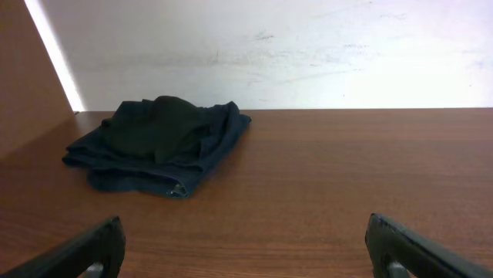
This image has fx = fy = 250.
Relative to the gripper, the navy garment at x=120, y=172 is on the left.
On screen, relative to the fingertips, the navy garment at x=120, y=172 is higher.
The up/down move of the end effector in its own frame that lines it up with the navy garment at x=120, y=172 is 14 cm down.
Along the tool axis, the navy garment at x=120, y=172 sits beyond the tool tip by 25 cm.
